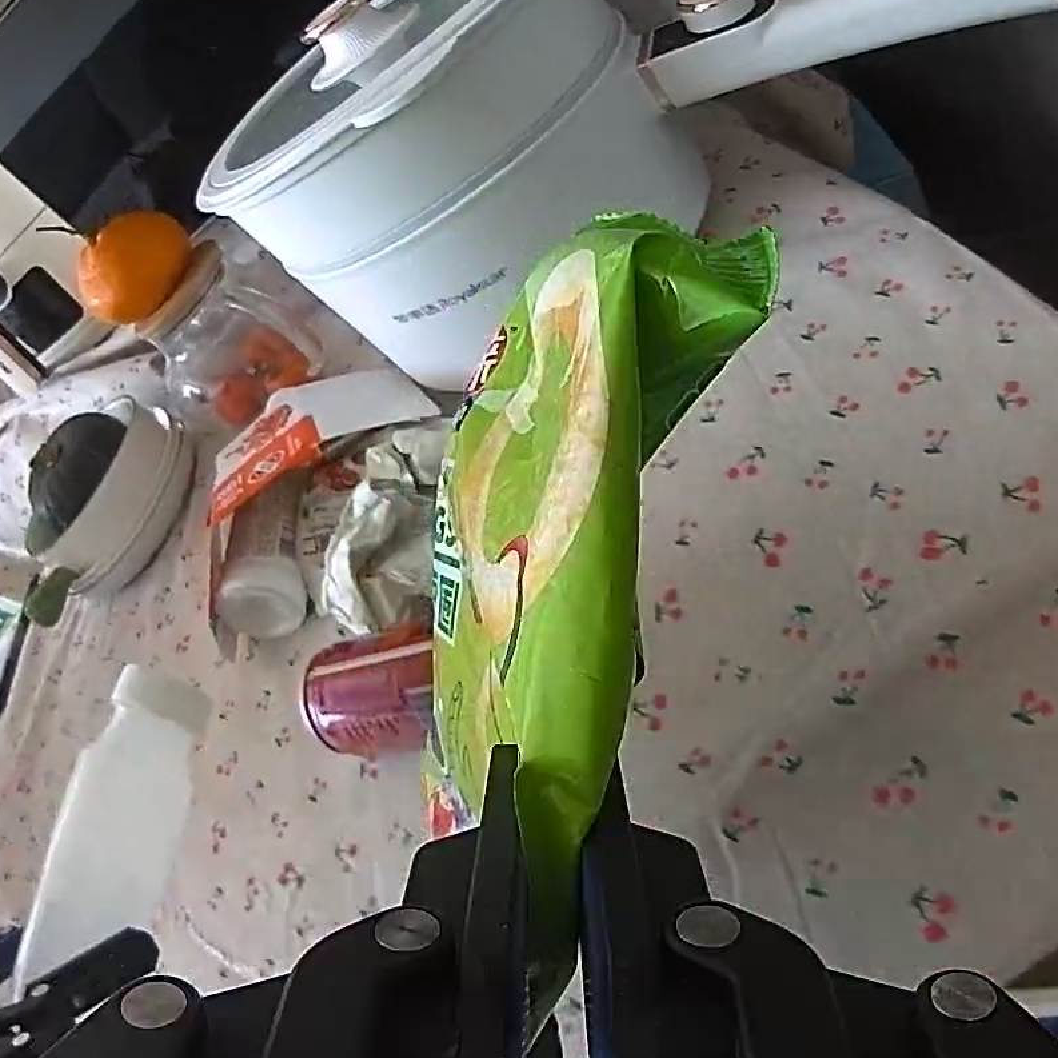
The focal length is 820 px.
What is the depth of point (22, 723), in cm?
57.1
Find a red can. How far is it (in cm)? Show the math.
Position in the image: (366, 689)
Endpoints: (360, 638), (380, 753)
Apparent size = sqrt((380 - 360)^2 + (753 - 638)^2) = 117 px
True size: about 4.6 cm
Depth = focal length * true size / apparent size = 820 * 4.6 / 117 = 32.2 cm
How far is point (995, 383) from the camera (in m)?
0.270
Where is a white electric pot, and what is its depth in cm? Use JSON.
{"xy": [463, 116], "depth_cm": 29.5}
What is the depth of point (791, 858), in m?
0.233
